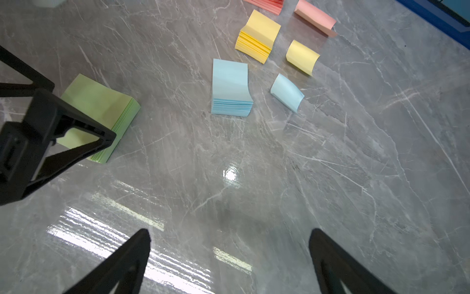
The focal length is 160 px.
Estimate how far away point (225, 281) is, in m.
0.193
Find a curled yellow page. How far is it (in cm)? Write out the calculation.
Location: (301, 55)
Edge pixels: (288, 49), (314, 64)
Apparent span = sqrt((314 - 288)^2 + (64 - 49)^2) = 30 px
Physical span ≈ 5.1 cm
Depth = focal length * physical span / apparent span = 160 * 5.1 / 30 = 27.2 cm
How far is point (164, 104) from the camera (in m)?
0.220
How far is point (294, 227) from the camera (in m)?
0.221
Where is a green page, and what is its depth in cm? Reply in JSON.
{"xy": [98, 101], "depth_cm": 19.4}
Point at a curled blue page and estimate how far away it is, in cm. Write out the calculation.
Location: (284, 90)
Edge pixels: (274, 82), (300, 102)
Apparent span = sqrt((300 - 274)^2 + (102 - 82)^2) = 33 px
Physical span ≈ 5.1 cm
Depth = focal length * physical span / apparent span = 160 * 5.1 / 33 = 24.7 cm
